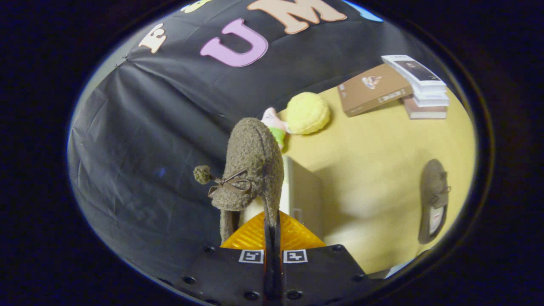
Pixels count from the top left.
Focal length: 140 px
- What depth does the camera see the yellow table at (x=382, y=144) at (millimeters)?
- approximately 304 mm
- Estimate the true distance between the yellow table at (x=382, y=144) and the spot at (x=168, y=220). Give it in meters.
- approximately 1.013 m
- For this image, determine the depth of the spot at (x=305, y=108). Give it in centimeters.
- approximately 42.0 cm
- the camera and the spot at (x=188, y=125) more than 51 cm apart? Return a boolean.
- true
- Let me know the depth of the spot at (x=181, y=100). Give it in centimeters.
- approximately 64.1 cm
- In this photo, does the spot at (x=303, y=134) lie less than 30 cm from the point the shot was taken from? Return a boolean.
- false
